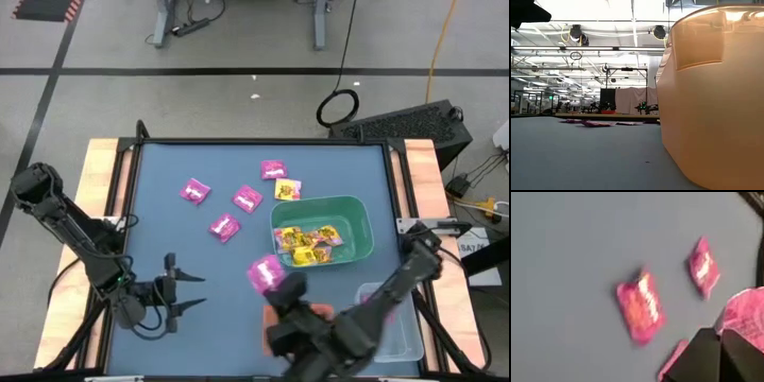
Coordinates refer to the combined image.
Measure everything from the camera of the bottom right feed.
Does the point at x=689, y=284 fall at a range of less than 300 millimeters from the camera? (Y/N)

N

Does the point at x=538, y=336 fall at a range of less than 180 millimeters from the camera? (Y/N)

N

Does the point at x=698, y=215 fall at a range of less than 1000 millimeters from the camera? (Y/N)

Y

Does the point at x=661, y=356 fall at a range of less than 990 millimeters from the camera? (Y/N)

Y

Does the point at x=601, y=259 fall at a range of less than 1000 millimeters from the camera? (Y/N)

Y

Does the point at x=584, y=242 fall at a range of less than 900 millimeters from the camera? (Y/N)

Y

